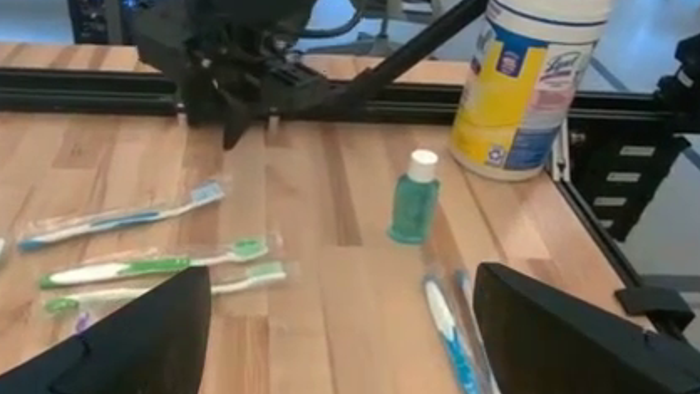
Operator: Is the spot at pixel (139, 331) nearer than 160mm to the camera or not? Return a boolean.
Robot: true
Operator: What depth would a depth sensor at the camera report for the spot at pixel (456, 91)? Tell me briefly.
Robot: The z-distance from the camera to the spot at pixel (456, 91) is 722mm.
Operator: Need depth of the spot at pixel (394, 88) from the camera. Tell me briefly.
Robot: The spot at pixel (394, 88) sits 699mm from the camera.
